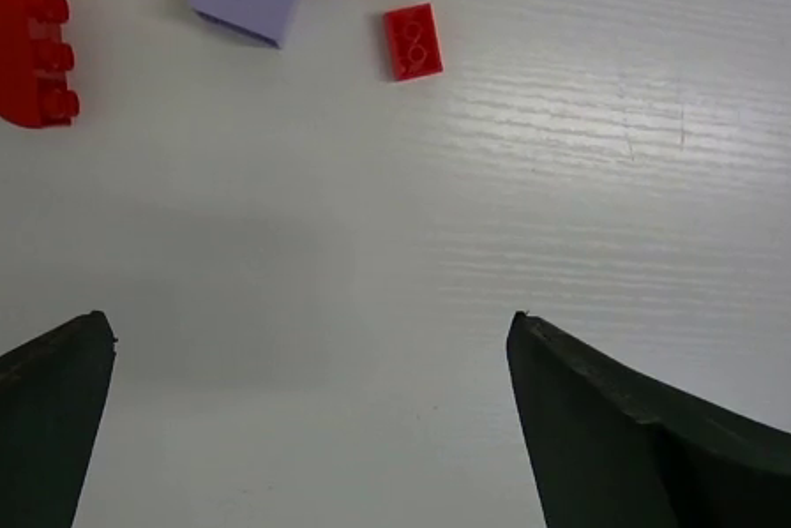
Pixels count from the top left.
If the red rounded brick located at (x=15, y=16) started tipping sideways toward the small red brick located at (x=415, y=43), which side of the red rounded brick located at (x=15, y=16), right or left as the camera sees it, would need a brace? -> right
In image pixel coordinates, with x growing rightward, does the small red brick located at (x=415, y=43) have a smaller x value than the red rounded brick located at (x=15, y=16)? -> no
